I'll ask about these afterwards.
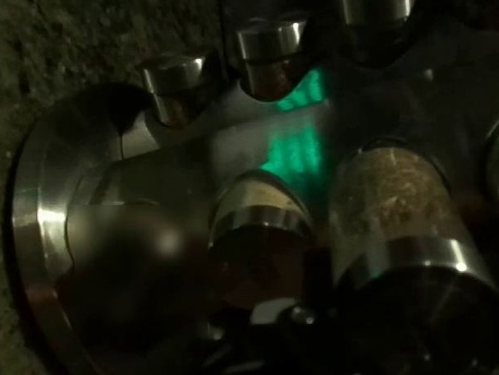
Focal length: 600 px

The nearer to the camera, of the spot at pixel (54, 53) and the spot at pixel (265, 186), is the spot at pixel (265, 186).
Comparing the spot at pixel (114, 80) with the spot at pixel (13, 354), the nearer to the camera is the spot at pixel (13, 354).
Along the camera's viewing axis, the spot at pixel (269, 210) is 0.225 metres out.
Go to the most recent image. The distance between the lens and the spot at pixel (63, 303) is 0.281 metres.
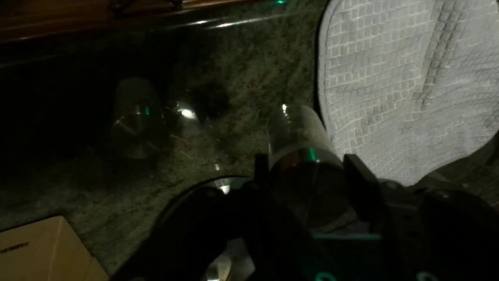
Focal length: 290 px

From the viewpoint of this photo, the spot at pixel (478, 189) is 0.733 metres away.
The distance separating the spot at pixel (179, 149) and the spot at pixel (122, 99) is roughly 0.115 metres.
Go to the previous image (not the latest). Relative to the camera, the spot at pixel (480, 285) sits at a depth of 0.136 metres.
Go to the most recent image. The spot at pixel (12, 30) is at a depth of 0.259 metres.
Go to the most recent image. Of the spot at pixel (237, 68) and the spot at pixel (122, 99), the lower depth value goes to the spot at pixel (122, 99).
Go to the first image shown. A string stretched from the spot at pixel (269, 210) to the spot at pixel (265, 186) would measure 0.020 metres.
